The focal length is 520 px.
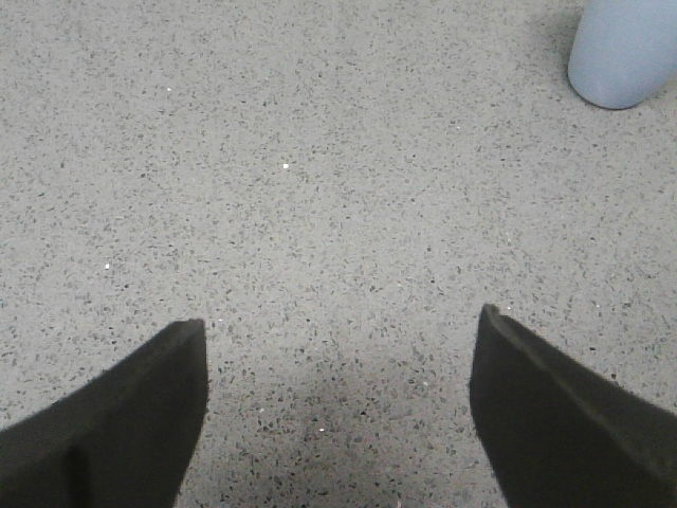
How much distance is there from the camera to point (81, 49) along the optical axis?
356mm

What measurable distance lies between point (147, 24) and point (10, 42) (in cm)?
9.2

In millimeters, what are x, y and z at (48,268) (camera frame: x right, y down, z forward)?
(-157, 20, 282)

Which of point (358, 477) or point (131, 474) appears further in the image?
point (358, 477)

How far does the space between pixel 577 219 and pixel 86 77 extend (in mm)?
322

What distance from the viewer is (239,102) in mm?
339

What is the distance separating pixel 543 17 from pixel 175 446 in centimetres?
39.3

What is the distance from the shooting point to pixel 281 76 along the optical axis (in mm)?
350

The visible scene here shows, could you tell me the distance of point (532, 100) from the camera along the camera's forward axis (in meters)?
0.348

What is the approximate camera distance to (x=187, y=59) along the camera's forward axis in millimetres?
355

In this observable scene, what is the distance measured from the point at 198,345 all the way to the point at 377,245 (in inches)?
7.59

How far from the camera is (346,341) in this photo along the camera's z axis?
0.268 meters

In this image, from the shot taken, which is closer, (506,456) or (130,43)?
(506,456)

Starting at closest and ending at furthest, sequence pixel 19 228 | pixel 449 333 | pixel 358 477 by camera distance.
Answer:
pixel 358 477, pixel 449 333, pixel 19 228

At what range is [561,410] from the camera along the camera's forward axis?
8.1 centimetres

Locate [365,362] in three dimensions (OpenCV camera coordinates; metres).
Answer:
(0.013, 0.067, 0.264)

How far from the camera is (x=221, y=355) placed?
263 millimetres

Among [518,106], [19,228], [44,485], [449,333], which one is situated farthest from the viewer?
[518,106]

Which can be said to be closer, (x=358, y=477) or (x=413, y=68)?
(x=358, y=477)

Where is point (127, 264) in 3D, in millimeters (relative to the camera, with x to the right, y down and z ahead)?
(-116, 18, 284)

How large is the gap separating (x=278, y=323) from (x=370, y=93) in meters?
0.167

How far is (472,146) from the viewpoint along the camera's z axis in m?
0.328

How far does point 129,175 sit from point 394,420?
205 mm
